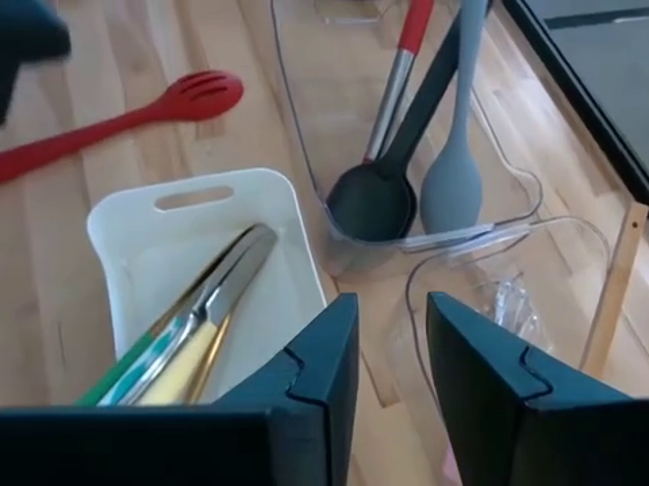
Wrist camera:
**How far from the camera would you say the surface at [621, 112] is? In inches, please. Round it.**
~69 inches

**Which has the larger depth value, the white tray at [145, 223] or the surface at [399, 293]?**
The surface at [399, 293]

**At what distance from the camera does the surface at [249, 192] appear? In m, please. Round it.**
~0.34 metres

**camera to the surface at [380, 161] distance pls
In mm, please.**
~391 millimetres

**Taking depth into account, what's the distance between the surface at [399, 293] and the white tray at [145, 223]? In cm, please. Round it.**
~21 centimetres

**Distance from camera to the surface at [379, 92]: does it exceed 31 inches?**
No

